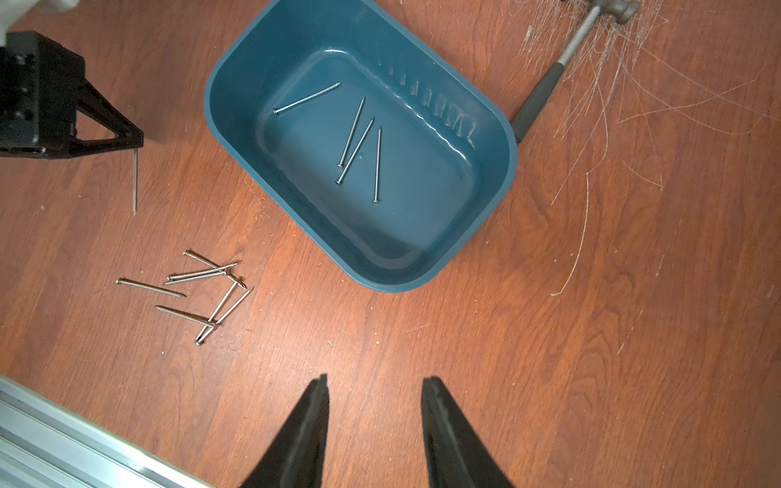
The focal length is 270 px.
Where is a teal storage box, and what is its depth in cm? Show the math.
Location: (499, 168)
Edges: (245, 30), (471, 235)
Size in pixels = √((471 - 245)² + (235 - 30)²) = 305 px
Physical size ≈ 24.4 cm
Depth = focal length · physical size / size in pixels = 270 · 24.4 / 305 = 21.6 cm
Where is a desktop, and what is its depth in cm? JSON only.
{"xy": [549, 338], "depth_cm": 24.8}
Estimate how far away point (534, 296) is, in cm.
25.2
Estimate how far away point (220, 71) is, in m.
0.23
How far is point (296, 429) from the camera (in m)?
0.07
